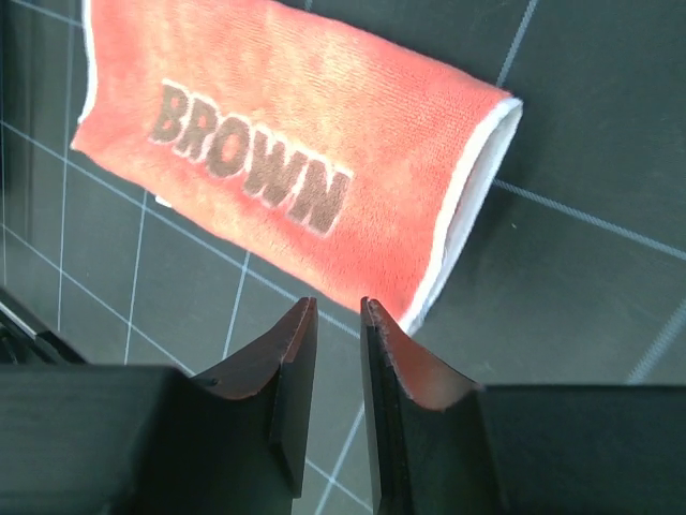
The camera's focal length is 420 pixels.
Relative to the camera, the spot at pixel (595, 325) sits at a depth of 18 cm.
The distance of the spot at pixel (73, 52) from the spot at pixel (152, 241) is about 16 cm.
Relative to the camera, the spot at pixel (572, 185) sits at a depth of 18 cm.
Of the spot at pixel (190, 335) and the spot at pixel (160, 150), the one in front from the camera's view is the spot at pixel (160, 150).
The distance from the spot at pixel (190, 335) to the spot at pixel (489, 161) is 25 cm.
